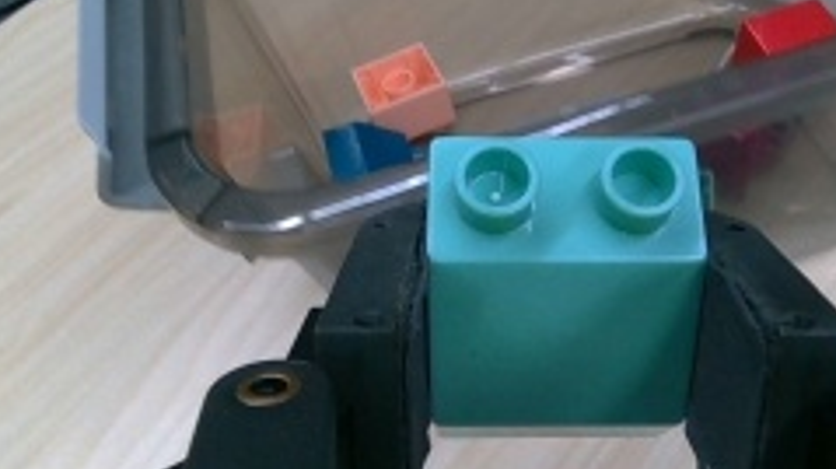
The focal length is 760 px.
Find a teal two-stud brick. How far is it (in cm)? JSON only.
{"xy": [564, 215], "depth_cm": 9.3}
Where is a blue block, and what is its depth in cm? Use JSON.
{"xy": [369, 148], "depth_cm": 27.7}
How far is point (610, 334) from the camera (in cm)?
9.3
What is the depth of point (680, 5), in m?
0.341
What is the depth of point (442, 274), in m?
0.091
